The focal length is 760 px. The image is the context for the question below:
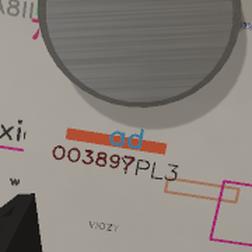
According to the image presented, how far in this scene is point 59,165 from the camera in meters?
0.381

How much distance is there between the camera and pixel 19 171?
0.383 m

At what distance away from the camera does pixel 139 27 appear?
12.36 inches

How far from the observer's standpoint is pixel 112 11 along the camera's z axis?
31.2cm
